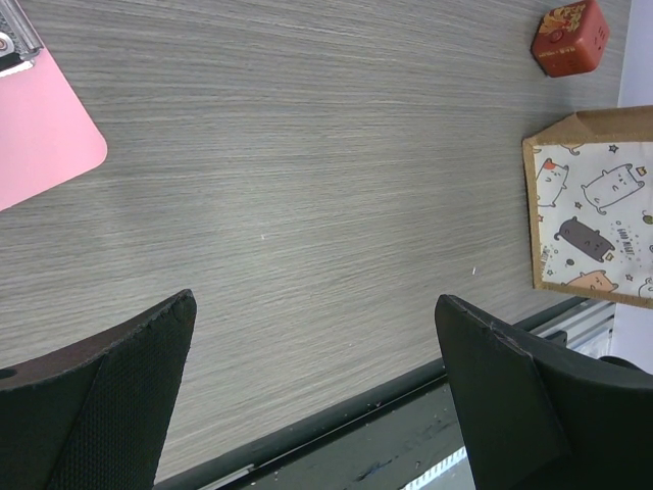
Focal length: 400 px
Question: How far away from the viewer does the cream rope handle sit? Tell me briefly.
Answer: I can't answer that: there isn't a cream rope handle in the photo.

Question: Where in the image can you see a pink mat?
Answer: (42, 132)

